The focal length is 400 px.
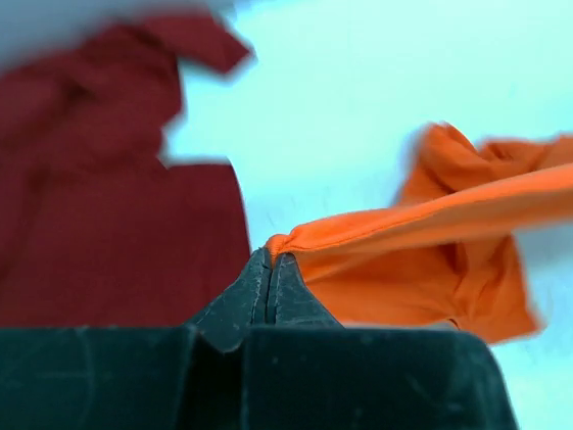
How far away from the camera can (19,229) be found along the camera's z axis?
0.430 metres

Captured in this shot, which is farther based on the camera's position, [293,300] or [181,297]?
[181,297]

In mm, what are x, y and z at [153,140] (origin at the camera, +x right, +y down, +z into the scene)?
(-150, -84, 453)

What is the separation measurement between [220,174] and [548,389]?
422 millimetres

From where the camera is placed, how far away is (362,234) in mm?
156

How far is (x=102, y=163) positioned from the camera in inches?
17.48

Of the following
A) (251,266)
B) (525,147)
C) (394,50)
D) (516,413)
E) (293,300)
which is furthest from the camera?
(394,50)

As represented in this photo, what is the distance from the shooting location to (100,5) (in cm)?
45.0

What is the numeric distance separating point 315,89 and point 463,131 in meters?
0.184

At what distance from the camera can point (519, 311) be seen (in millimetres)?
421

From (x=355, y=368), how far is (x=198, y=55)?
0.492 m

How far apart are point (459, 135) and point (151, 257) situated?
37.1 centimetres

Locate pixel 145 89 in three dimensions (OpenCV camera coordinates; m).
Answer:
(-0.162, -0.145, 0.461)

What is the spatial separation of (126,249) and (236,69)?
0.247 metres

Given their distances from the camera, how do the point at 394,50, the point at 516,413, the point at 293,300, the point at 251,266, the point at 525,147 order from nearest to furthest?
the point at 293,300 → the point at 251,266 → the point at 516,413 → the point at 525,147 → the point at 394,50

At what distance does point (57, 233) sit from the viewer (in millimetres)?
433

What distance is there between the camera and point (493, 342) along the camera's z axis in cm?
41.7

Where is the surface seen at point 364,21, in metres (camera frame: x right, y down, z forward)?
(0.098, -0.245, 0.505)

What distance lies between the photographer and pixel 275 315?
0.289 feet

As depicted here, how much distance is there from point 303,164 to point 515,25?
336 millimetres

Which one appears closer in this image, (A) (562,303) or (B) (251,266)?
(B) (251,266)

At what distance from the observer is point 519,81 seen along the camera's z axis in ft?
1.613

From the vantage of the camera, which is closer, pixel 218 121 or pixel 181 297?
pixel 181 297
